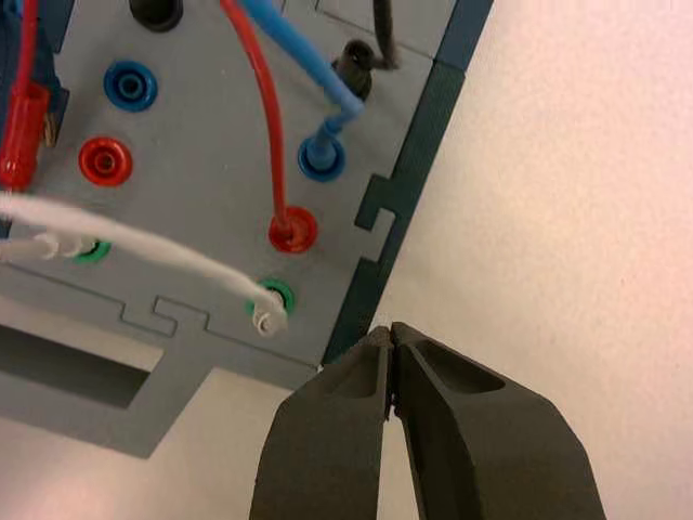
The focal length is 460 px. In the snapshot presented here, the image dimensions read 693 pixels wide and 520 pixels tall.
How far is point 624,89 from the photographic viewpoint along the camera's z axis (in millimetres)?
222

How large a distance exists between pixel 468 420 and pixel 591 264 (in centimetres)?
18.8

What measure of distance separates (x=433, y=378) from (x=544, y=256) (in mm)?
162

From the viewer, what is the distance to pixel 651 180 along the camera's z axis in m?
0.23

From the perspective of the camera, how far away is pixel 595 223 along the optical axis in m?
0.23

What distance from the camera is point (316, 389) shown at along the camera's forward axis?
0.297ft

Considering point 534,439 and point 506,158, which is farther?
point 506,158

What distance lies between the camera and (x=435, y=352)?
0.11 metres

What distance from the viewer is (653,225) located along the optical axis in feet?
0.76

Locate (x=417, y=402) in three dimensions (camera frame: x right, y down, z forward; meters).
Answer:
(0.016, 0.032, 0.104)

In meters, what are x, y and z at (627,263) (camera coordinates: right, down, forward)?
(0.145, 0.002, 0.232)

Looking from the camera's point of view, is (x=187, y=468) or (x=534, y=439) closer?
(x=534, y=439)

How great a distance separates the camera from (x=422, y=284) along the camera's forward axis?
0.755 ft

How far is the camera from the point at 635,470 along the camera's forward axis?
246 millimetres

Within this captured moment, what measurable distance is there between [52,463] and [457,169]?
252 mm

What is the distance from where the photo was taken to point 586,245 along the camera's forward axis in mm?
230

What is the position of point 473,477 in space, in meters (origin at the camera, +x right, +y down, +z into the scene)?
(0.019, 0.033, 0.069)

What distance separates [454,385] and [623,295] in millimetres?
187

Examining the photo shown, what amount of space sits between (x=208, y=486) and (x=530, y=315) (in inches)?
7.43

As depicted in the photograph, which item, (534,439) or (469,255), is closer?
(534,439)
